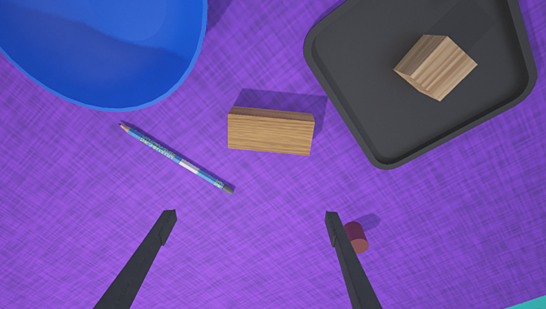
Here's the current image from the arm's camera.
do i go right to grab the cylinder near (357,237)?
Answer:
yes
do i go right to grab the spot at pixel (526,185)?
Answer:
yes
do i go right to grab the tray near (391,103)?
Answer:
yes
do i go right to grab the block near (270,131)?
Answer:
yes
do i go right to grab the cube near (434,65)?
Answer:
yes
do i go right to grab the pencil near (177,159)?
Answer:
no
